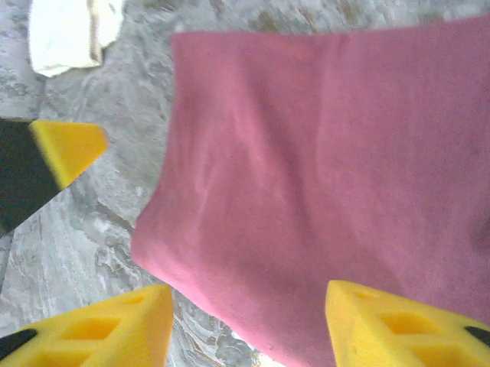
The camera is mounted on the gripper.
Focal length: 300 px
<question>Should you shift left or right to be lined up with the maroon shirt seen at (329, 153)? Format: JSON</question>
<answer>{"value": "right"}</answer>
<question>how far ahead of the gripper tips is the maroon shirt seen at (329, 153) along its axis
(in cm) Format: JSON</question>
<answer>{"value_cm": 10.2}</answer>
